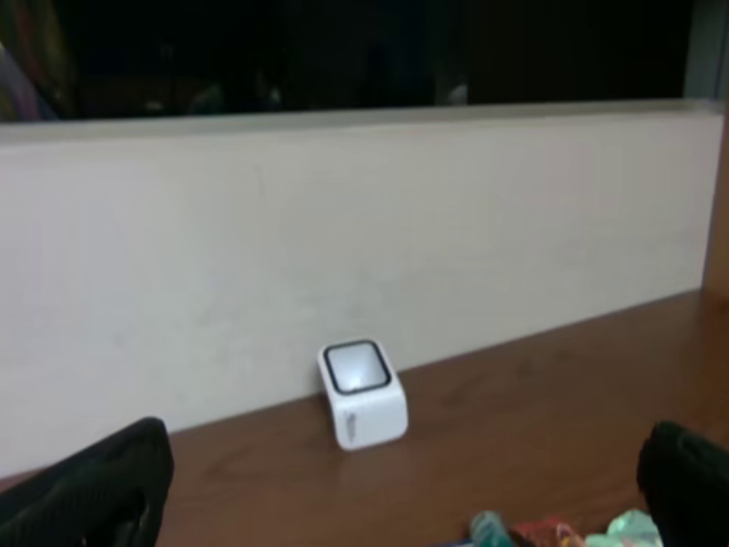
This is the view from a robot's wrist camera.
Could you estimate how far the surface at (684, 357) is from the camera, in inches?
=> 28.9 inches from the camera.
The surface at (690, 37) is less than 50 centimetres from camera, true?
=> No.
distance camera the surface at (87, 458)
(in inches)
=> 3.2 inches from the camera.
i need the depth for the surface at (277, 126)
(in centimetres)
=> 59.0 centimetres.
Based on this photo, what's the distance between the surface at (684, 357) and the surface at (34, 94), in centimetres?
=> It's about 92.2 centimetres.
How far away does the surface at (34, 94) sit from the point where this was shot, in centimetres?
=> The surface at (34, 94) sits about 53.0 centimetres away.
